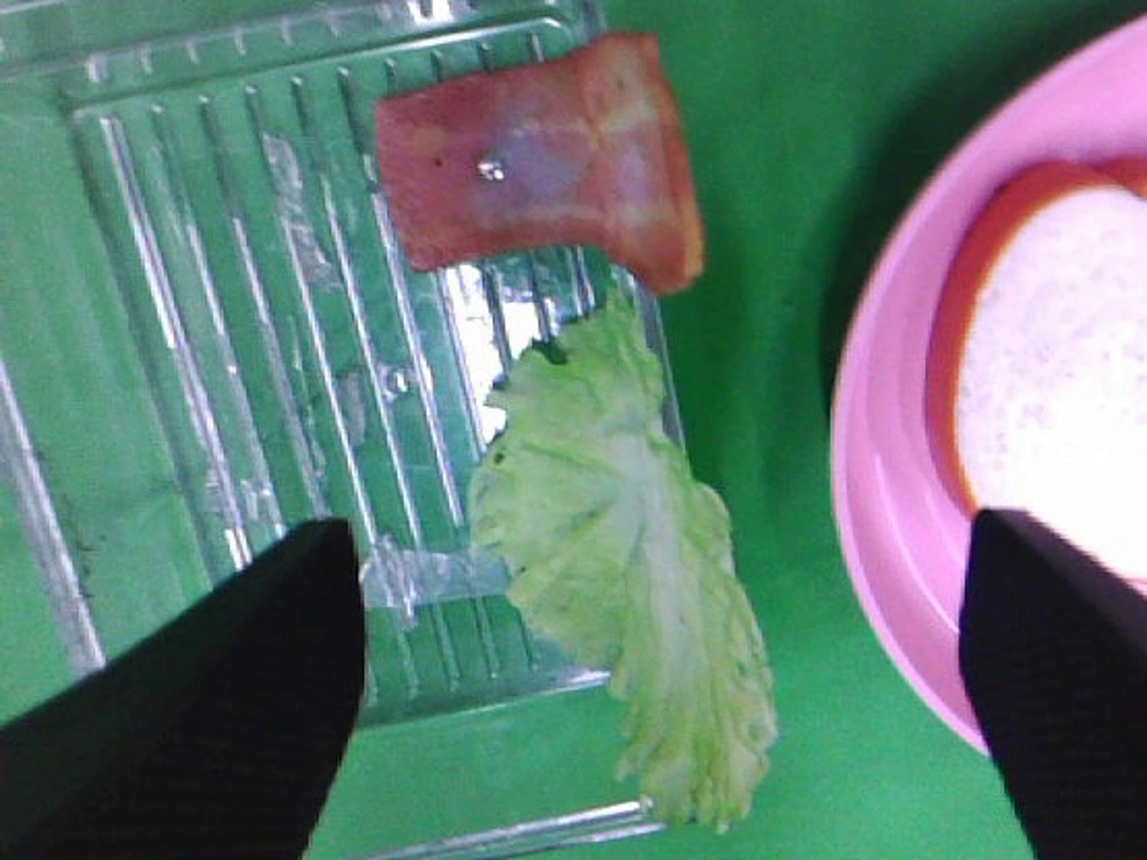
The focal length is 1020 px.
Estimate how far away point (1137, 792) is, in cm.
8.3
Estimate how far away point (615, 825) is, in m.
0.283
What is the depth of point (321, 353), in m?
0.252
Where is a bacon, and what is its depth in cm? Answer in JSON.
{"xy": [564, 150], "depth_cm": 23.5}
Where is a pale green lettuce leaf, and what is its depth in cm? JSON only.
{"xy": [613, 543], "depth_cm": 25.2}
